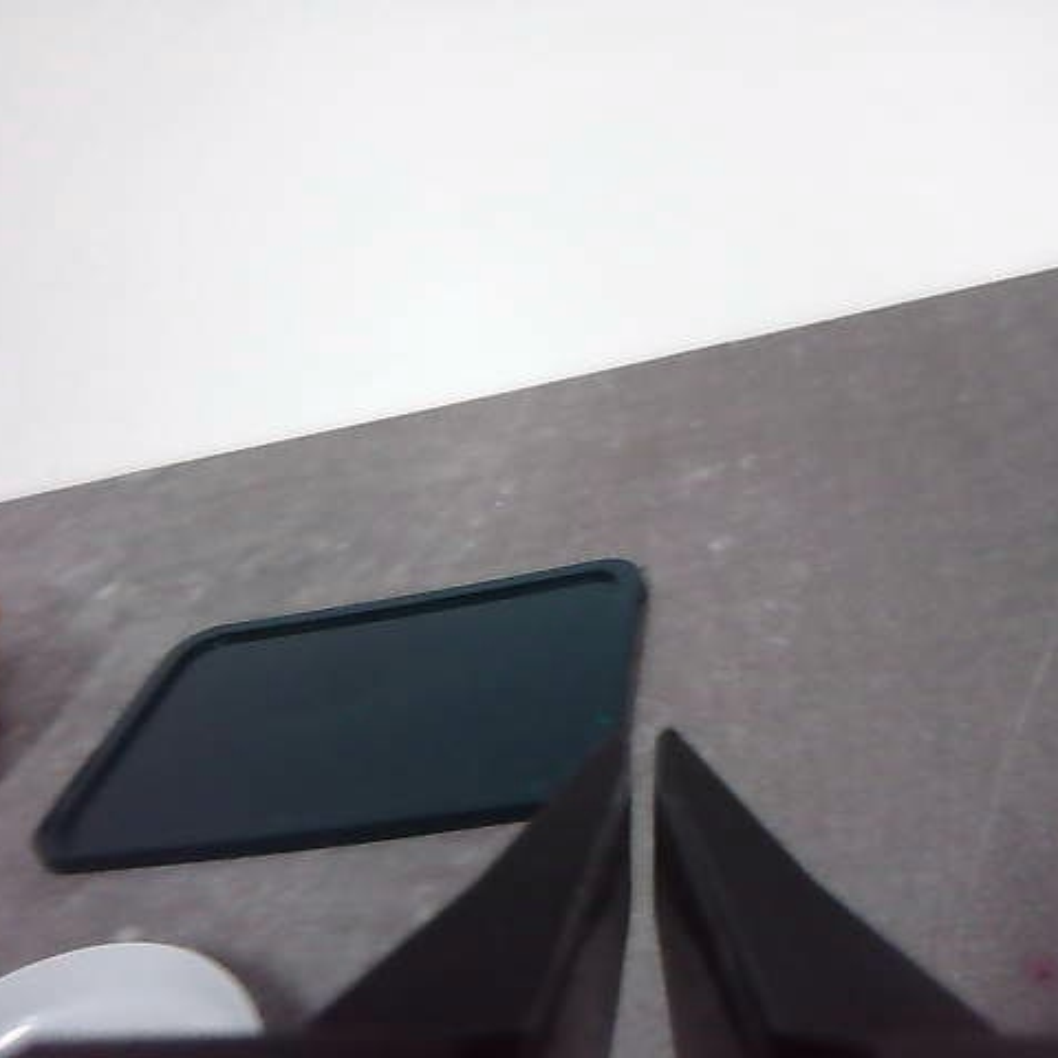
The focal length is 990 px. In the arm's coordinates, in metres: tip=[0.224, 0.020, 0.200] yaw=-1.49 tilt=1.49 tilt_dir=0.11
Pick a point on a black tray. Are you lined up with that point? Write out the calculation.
Black tray: pixel (435, 710)
Where the gripper would land if lowered straight down: below the image
Gap right in the image ≈ -0.144 m
Gap up in the image ≈ 0.264 m
Image right, in the arm's axes = (cos(yaw), sin(yaw)) = (cos(-1.49), sin(-1.49)) = (0.081, -0.997)
Image up, in the arm's axes = (-sin(yaw), cos(yaw)) = (0.997, 0.081)
Move = gap right × image right + gap up × image up = -0.144 × (0.081, -0.997) + 0.264 × (0.997, 0.081) = (0.252, 0.165) m
Target = tip + move = (0.224, 0.020) + (0.252, 0.165) = (0.476, 0.185) m
Distance to move = √(0.252² + 0.165²) = 0.301 m
Lined up (within 0.02 m)? 0.301 ≥ 0.02, so no
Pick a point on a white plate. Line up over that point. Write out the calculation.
White plate: pixel (106, 990)
Where the gripper would land if lowered straight down: below the image
Gap right in the image ≈ -0.244 m
Gap up in the image ≈ 0.143 m
Image right, in the arm's axes = (cos(yaw), sin(yaw)) = (cos(-1.49), sin(-1.49)) = (0.081, -0.997)
Image up, in the arm's axes = (-sin(yaw), cos(yaw)) = (0.997, 0.081)
Move = gap right × image right + gap up × image up = -0.244 × (0.081, -0.997) + 0.143 × (0.997, 0.081) = (0.123, 0.255) m
Target = tip + move = (0.224, 0.020) + (0.123, 0.255) = (0.347, 0.275) m
Distance to move = √(0.123² + 0.255²) = 0.283 m
Already lined up (within 0.02 m)? 0.283 ≥ 0.02, so no
